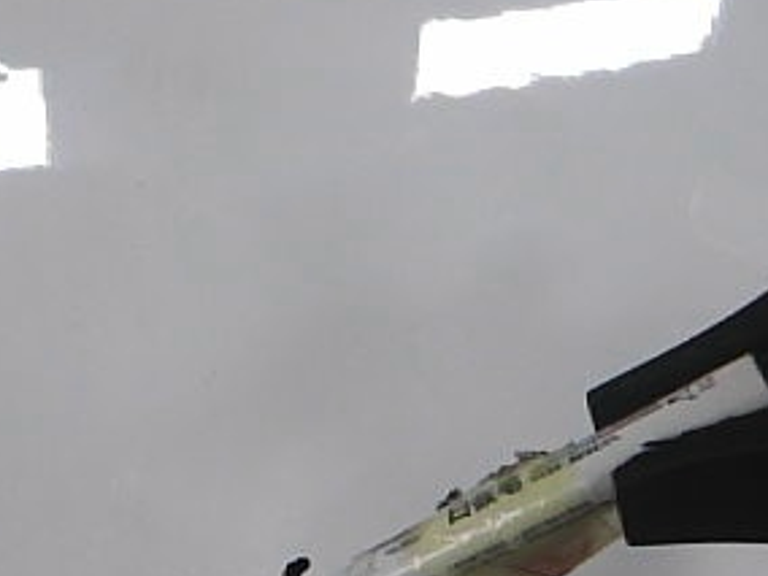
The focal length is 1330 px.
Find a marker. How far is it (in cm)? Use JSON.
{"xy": [512, 534], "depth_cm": 27.9}
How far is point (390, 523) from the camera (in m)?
0.34
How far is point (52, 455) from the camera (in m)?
0.29
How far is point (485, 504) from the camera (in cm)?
28.5
